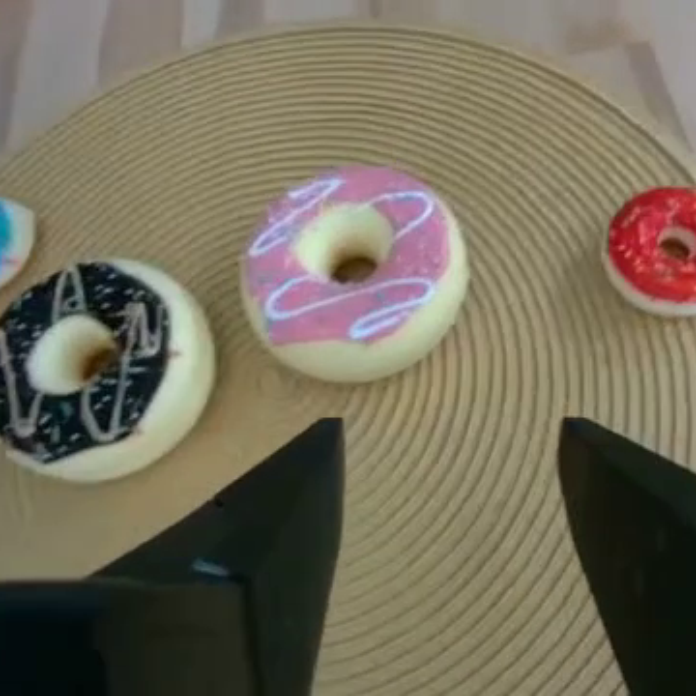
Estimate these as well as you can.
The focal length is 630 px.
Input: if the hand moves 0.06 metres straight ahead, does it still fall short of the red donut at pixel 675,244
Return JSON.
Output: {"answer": true}
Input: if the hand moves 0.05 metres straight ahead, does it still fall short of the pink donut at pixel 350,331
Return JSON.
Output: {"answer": true}
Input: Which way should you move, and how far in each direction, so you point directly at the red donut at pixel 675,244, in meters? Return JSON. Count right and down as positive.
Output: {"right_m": 0.087, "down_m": -0.010}
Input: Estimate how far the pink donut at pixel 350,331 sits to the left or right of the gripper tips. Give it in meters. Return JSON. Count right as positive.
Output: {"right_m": -0.029}
